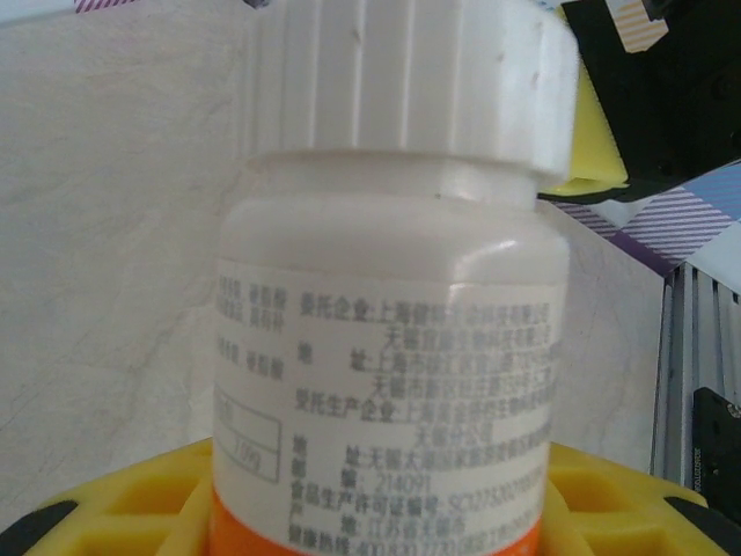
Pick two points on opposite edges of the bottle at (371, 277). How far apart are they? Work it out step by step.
Actual span: about 4.6 cm
Edges: (219, 270), (565, 287)
Span in pixels = sqrt((565 - 219)^2 + (287 - 270)^2) = 346 px
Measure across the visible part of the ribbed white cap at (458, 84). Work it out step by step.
Actual span: about 4.5 cm
Edges: (245, 64), (574, 96)
Span in pixels = sqrt((574 - 245)^2 + (96 - 64)^2) = 331 px
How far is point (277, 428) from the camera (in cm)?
5.4
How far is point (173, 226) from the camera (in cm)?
35.9
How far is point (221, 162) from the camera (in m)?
0.419
